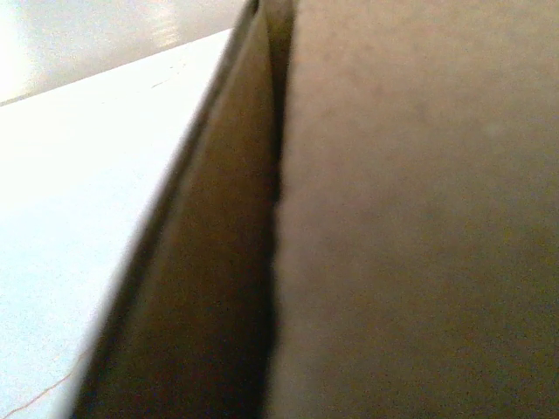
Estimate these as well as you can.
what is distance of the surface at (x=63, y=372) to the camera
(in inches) Approx. 6.4 inches
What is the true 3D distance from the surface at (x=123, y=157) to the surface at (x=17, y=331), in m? Approx. 0.139 metres
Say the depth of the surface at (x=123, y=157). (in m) Approx. 0.268 metres
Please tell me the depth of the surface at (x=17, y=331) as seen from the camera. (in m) Approx. 0.177 metres
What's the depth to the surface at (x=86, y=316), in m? Approx. 0.181 metres
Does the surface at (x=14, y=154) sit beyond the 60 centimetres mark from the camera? No
